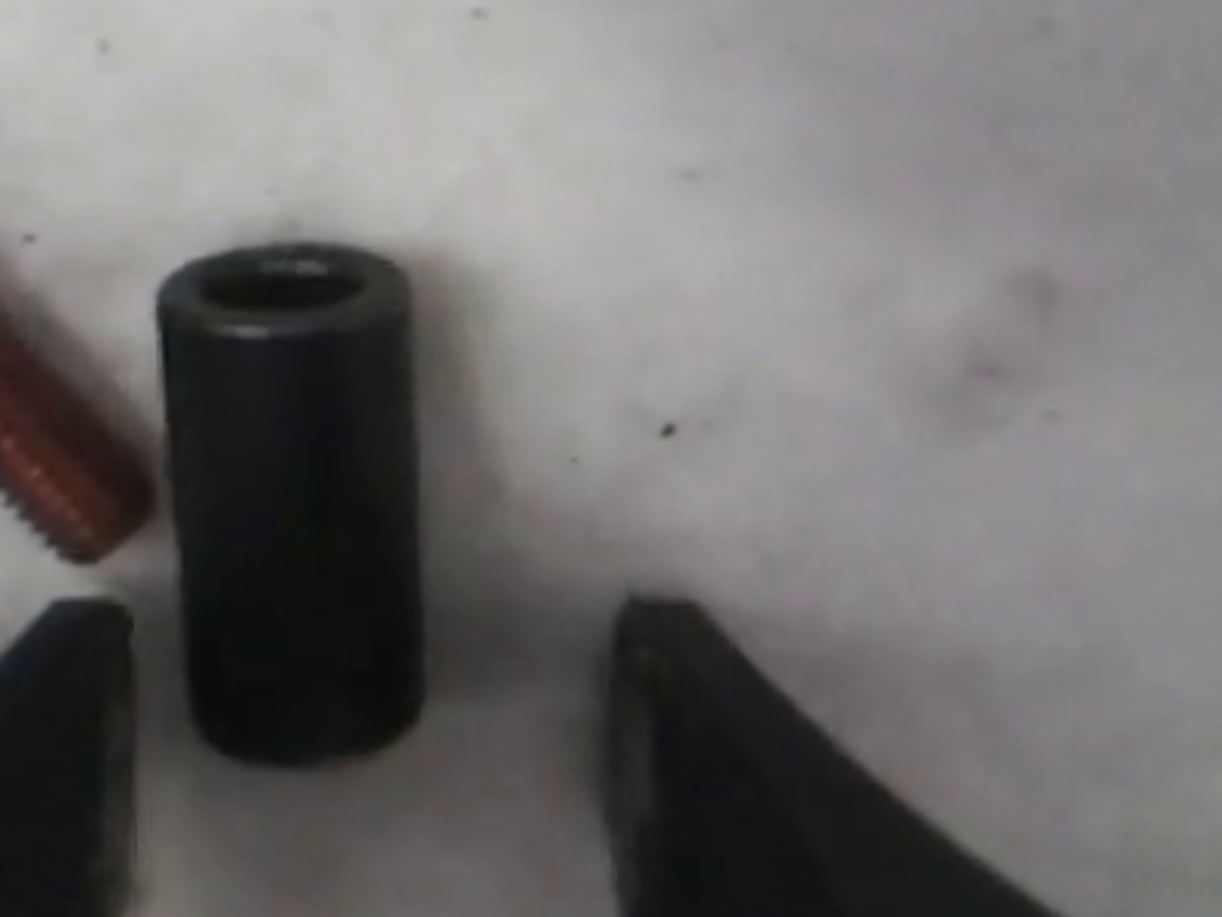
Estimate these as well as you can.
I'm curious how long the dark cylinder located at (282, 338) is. 37 mm
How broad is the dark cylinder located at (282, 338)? 17 mm
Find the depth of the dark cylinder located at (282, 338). 102 mm
